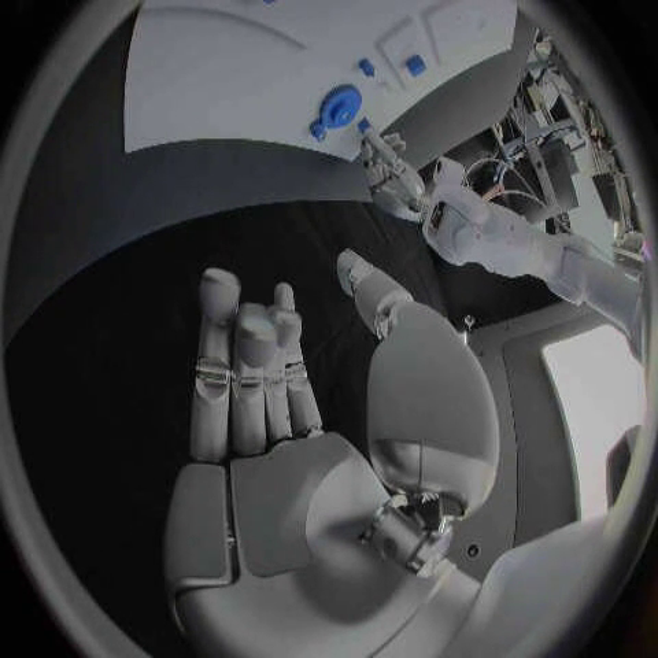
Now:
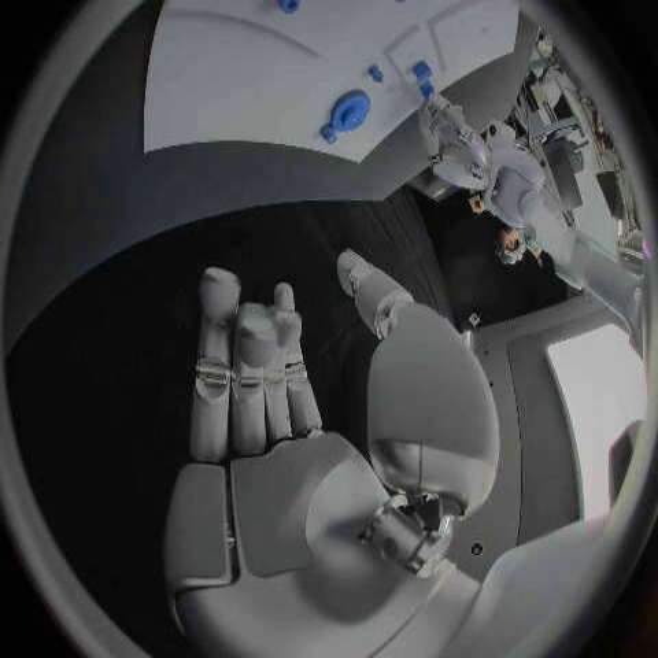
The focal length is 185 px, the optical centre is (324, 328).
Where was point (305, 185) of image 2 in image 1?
[296, 184]
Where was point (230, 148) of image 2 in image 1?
[219, 147]
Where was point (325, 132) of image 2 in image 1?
[314, 129]
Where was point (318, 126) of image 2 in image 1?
[307, 123]
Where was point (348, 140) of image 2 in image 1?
[339, 137]
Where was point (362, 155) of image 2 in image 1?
[354, 153]
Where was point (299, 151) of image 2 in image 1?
[289, 149]
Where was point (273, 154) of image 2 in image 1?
[262, 152]
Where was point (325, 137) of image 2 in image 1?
[314, 134]
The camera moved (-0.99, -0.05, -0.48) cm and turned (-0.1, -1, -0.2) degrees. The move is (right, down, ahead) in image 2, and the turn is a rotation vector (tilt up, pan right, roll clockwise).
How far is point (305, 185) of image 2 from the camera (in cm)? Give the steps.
Match in image 1: (296, 184)
Lens distortion: too large to triangulate
Estimated depth ≈ 35.0 cm
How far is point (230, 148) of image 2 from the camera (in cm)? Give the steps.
Match in image 1: (219, 147)
Lens distortion: too large to triangulate
Estimated depth ≈ 16.5 cm
